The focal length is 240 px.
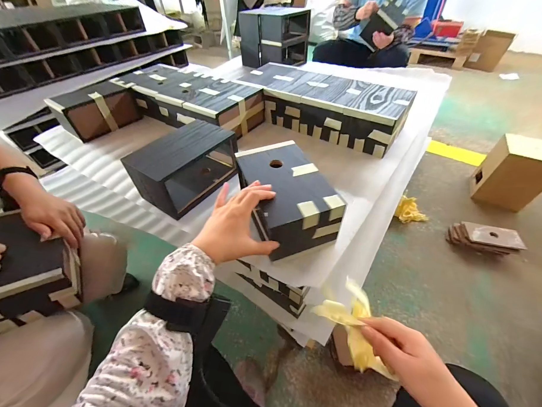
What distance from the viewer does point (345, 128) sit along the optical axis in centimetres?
66.2

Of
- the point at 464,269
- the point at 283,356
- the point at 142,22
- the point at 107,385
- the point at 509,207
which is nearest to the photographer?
the point at 107,385

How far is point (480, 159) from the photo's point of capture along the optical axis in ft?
4.303

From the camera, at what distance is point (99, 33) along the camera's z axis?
1.243 m

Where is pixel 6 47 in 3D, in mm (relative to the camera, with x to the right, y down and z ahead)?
(-1134, -670, 1009)

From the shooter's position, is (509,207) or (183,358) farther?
(509,207)

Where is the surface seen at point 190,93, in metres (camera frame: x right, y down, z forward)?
(-0.254, -0.346, 0.739)

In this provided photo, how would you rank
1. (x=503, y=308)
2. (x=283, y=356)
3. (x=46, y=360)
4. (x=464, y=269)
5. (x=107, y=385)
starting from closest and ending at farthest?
(x=107, y=385)
(x=46, y=360)
(x=283, y=356)
(x=503, y=308)
(x=464, y=269)

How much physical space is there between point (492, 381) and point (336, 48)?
1.850 meters

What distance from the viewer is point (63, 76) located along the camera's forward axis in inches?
47.11

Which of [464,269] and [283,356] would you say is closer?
[283,356]

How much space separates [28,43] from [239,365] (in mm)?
1605

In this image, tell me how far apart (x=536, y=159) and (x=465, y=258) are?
0.505 m

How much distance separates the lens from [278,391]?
0.683 metres

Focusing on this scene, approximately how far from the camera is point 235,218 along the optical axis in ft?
1.109

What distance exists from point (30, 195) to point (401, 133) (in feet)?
3.153

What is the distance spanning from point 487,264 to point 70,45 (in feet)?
7.117

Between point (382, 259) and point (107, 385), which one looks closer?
point (107, 385)

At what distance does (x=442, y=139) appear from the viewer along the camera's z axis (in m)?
1.718

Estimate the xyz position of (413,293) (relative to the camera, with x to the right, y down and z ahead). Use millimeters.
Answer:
(551, 347, 908)

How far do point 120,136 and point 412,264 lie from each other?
4.267 feet

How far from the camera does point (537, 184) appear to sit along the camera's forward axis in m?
1.044

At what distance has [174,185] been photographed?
1.875ft
